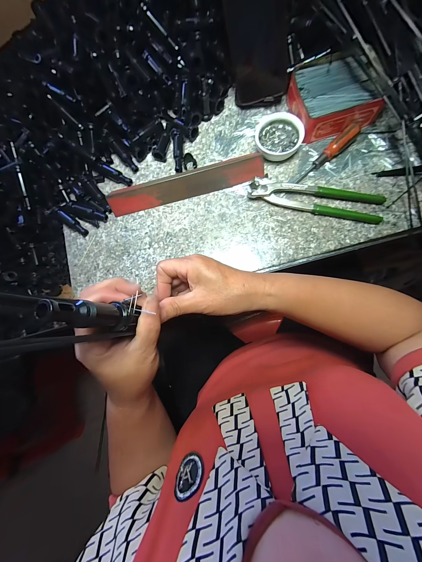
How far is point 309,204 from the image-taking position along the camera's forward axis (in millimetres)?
346

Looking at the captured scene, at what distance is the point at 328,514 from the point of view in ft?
0.459

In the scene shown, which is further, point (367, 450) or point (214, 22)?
point (214, 22)

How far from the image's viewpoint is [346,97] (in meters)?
0.335

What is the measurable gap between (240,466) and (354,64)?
1.796ft

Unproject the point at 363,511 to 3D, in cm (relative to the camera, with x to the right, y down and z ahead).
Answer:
(9.4, 14.3, 13.6)

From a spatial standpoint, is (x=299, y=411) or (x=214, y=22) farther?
(x=214, y=22)

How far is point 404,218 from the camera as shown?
32.9 centimetres

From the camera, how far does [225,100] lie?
39.8 centimetres

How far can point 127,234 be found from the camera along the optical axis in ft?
1.239

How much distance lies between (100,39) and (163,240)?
33.0 centimetres

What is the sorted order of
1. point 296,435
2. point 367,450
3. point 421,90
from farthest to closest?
1. point 421,90
2. point 296,435
3. point 367,450

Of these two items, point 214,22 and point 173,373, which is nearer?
point 214,22

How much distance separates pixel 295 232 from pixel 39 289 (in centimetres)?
45.7

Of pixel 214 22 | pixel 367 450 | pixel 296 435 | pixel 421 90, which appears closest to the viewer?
pixel 367 450

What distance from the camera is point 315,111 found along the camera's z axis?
1.112 feet

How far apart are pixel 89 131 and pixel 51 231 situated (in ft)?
0.622

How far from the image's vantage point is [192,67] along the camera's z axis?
36.1 centimetres

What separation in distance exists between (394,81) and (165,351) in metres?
0.596

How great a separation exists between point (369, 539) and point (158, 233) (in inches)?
14.93

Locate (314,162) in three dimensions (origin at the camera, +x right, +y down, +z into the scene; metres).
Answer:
(0.164, -0.188, 0.349)

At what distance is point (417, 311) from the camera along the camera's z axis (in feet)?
0.800

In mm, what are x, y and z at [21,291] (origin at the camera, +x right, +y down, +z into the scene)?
(-339, 18, 395)
